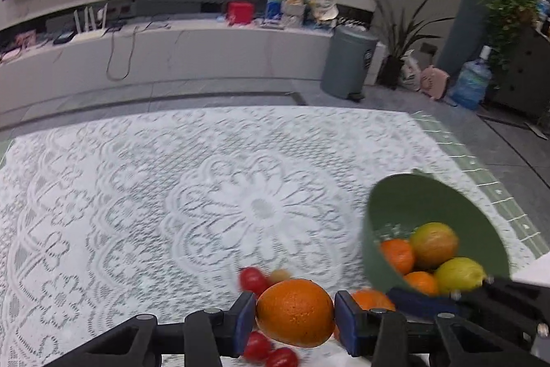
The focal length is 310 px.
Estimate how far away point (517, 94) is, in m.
2.286
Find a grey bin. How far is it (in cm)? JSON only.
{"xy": [352, 46], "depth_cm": 143.1}
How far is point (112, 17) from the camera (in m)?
1.216
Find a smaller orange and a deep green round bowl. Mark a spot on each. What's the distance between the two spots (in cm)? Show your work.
Smaller orange: pixel (398, 252), depth ≈ 33.9 cm
Deep green round bowl: pixel (405, 201), depth ≈ 39.5 cm
Gap across the image ≈ 6.8 cm
Depth gap = 39.5 - 33.9 = 5.6 cm
Straight-line distance = √(gap across the image² + depth gap²) = √(6.8² + 5.6²) = 8.8 cm
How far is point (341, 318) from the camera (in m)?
0.128
